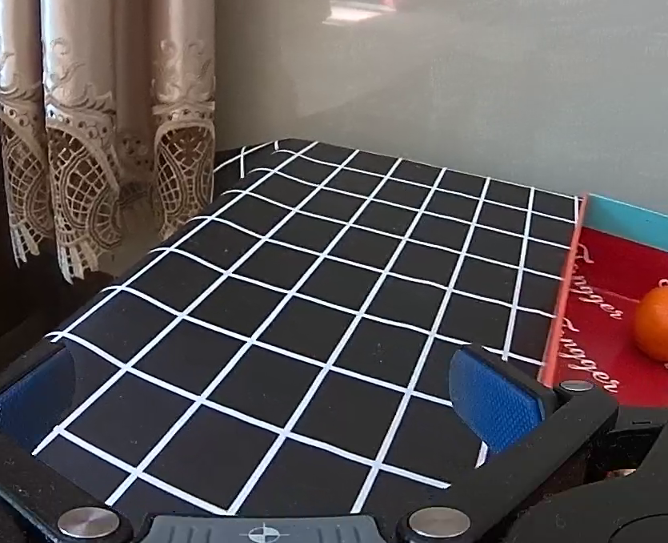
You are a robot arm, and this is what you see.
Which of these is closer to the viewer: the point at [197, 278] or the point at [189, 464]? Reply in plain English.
I'd say the point at [189, 464].

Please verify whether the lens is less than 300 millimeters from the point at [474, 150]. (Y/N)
N.

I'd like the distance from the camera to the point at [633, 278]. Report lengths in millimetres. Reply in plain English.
About 333 millimeters from the camera.

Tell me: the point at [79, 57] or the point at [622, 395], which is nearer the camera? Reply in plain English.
The point at [622, 395] is closer to the camera.

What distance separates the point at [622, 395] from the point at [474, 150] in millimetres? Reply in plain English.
324 millimeters

